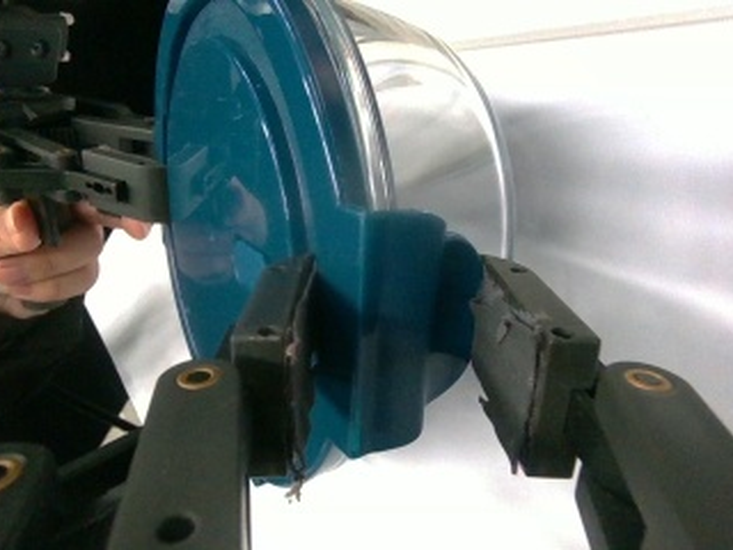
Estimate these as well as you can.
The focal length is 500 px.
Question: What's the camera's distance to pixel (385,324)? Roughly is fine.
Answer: 0.09 meters.

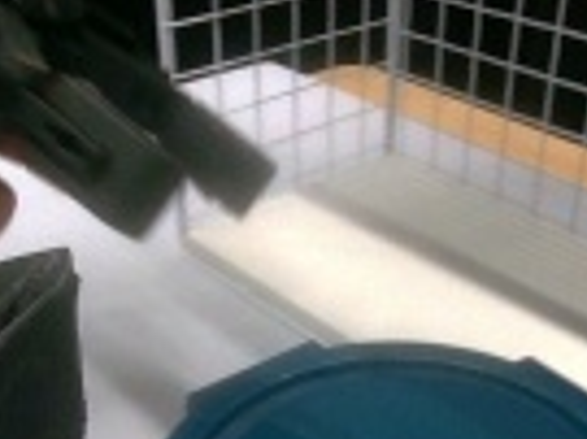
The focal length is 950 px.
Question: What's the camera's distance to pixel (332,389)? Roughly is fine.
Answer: 0.29 meters.

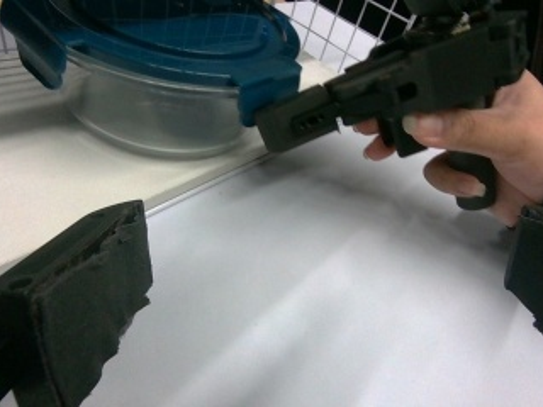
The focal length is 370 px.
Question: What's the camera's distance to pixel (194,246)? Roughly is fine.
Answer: 0.21 meters.

